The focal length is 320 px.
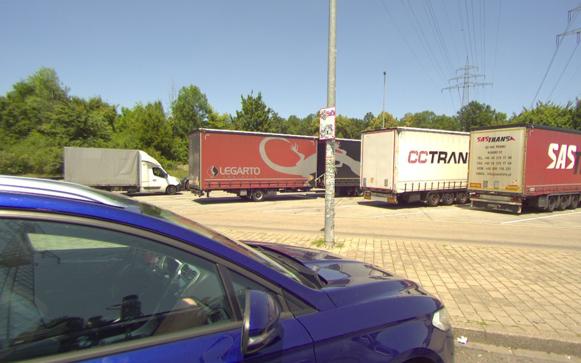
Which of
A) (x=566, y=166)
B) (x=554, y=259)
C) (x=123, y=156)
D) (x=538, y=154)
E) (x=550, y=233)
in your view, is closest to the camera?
(x=554, y=259)

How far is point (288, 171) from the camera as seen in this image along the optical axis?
20.1 metres

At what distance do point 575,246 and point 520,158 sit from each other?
26.3 feet

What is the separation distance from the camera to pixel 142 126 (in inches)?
1438

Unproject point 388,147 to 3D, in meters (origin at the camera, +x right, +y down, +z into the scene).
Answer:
(4.95, -1.62, 16.07)

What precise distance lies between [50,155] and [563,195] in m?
38.0

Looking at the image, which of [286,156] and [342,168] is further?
[342,168]

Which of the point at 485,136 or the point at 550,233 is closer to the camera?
the point at 550,233

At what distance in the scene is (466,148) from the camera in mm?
16203

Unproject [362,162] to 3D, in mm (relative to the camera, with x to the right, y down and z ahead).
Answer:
(3996, -1006, 17721)

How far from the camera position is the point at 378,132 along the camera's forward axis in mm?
16651

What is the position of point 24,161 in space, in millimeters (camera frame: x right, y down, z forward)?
(-23511, -1672, 27960)

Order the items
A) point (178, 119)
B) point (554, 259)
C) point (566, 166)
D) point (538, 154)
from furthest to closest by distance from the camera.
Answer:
point (178, 119) → point (566, 166) → point (538, 154) → point (554, 259)

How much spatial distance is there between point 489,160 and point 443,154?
9.15 ft

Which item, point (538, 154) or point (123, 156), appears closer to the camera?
point (538, 154)

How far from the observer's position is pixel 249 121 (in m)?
44.7

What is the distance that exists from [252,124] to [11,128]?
96.1ft

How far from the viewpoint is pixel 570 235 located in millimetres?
9112

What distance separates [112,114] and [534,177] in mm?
47632

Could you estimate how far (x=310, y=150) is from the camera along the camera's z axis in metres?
20.9

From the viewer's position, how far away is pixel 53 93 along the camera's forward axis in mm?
44783

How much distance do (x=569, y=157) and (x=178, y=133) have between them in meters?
41.9

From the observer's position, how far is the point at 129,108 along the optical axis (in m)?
44.7
